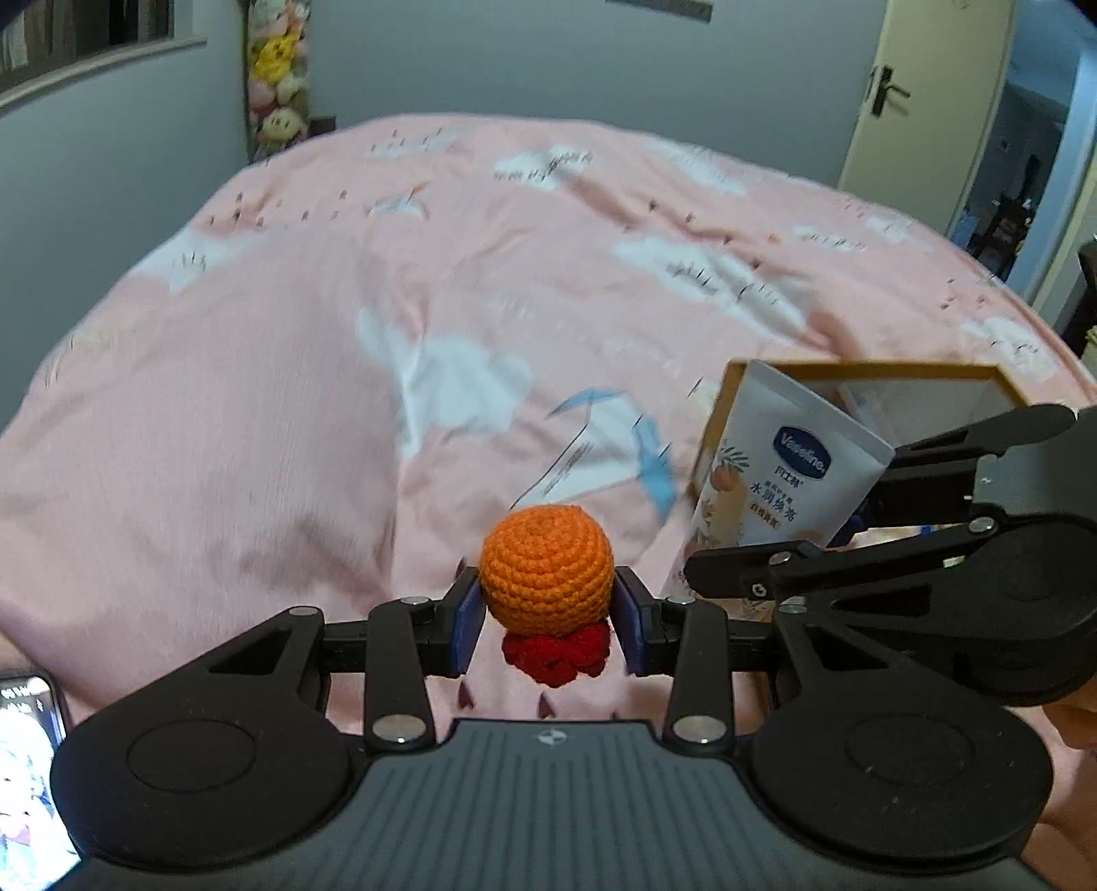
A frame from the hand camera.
What's the minimum gripper opening that fits around the crocheted orange ball at (546, 561) in cm? No need to be exact.
Answer: 4 cm
How far is the crocheted orange ball at (546, 561) to the pink duvet at (413, 329) in cm? No need to be exact.
Answer: 32 cm
How far away does the crocheted orange ball at (546, 561) sit from the point where this was shot in cm? No need to be exact.
Answer: 13 cm
